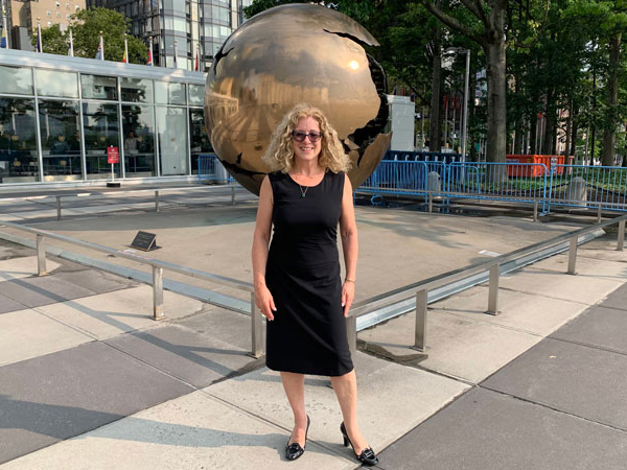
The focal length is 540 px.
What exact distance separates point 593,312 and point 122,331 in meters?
4.78

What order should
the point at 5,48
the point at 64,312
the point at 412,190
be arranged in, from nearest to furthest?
the point at 64,312, the point at 412,190, the point at 5,48

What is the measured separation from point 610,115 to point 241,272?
26.0m

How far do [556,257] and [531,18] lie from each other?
15.3 metres

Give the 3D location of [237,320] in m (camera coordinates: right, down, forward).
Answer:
(-0.76, 0.86, 5.47)

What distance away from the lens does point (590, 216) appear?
13.0 m

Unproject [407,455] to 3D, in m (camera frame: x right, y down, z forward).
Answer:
(0.53, 1.26, 3.10)

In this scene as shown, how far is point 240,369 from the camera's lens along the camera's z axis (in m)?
4.32

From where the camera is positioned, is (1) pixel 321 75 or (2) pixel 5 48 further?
(2) pixel 5 48

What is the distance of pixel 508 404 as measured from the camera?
3726 millimetres

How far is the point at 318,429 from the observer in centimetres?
340

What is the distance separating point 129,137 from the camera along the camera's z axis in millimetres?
23126

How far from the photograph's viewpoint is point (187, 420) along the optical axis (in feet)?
11.4

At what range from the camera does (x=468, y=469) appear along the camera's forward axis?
2.96m

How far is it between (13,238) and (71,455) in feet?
25.1

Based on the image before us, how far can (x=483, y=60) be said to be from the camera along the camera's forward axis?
35230 mm

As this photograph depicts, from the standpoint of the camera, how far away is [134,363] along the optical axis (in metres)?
4.36

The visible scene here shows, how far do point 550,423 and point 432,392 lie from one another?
31.3 inches

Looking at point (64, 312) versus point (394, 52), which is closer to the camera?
point (64, 312)

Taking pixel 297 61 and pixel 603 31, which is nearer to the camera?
pixel 297 61

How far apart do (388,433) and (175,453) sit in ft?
4.16

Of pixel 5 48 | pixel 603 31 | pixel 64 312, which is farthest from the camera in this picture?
pixel 603 31

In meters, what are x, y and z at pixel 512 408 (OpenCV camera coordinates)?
(1.34, 1.17, 3.66)
